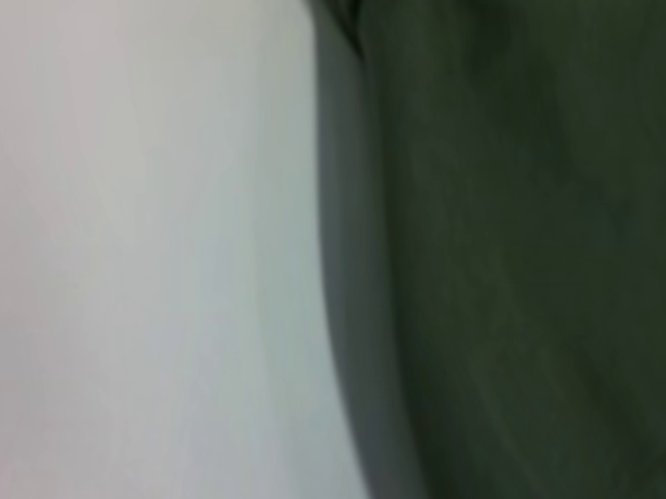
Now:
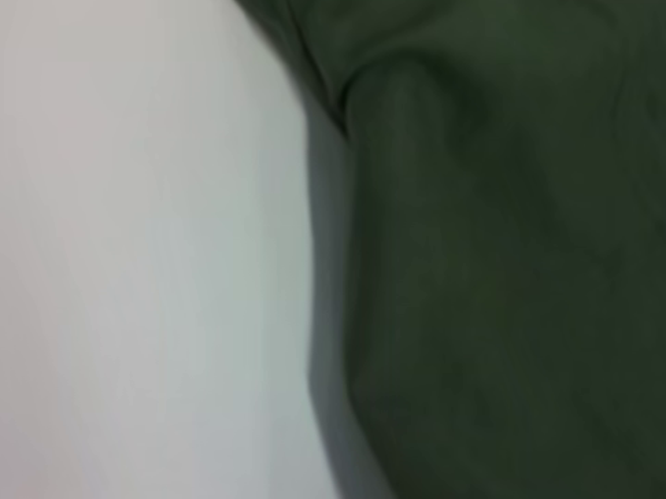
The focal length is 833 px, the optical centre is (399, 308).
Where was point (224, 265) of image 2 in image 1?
[218, 170]
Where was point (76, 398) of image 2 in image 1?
[51, 292]
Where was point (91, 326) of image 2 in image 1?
[71, 219]
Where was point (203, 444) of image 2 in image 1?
[185, 355]
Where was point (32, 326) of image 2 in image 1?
[8, 212]
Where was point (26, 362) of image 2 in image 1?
out of view
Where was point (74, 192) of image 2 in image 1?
[63, 75]
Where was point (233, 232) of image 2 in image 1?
[231, 137]
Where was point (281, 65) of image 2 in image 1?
out of view
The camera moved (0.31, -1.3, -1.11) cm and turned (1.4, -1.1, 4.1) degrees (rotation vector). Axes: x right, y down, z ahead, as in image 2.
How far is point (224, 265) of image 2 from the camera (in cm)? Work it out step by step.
In image 1: (218, 170)
Lens distortion: small
With the camera's turn undone = (218, 170) rotated by (-1.4, 1.1, -4.1) degrees = (227, 204)
Shift in y = 204 − 265 = -61 px
Pixels from centre = 204 − 308 = -104 px
Depth = (focal length × move down − pixels from centre × move ahead) / shift = (833 × (-1.3) − (-104) × (-1.11)) / (-61) = (-1082.9 − 115.44) / (-61) = -1198.34 / (-61) = 19.6 cm
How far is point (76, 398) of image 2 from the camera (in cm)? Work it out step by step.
In image 1: (51, 292)
Lens distortion: small
With the camera's turn undone = (51, 292) rotated by (-1.4, 1.1, -4.1) degrees = (70, 337)
Shift in y = 337 − 398 = -61 px
Pixels from centre = 337 − 308 = 29 px
Depth = (focal length × move down − pixels from centre × move ahead) / shift = (833 × (-1.3) − 29 × (-1.11)) / (-61) = (-1082.9 − (-32.19)) / (-61) = -1050.71 / (-61) = 17.2 cm
